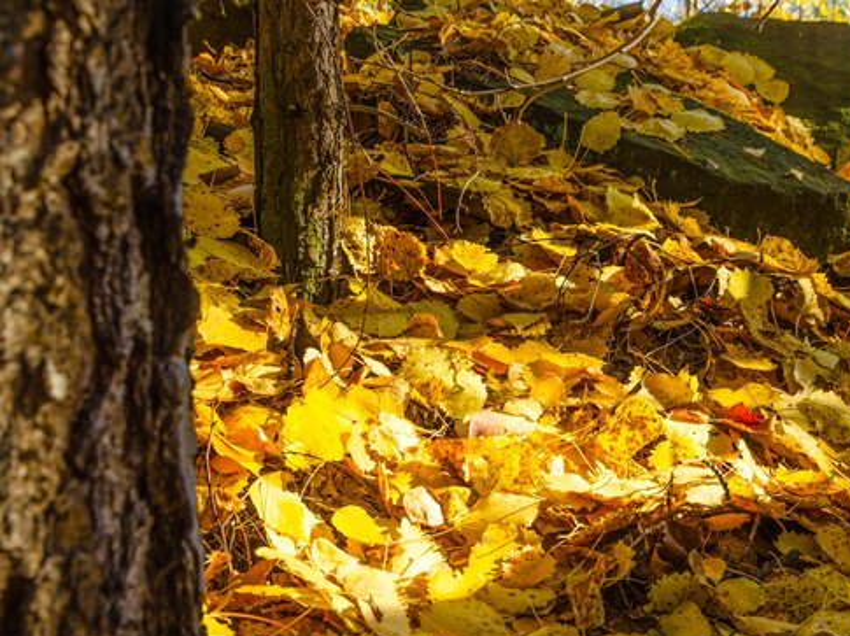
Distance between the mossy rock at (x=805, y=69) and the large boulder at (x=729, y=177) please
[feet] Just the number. 3.0
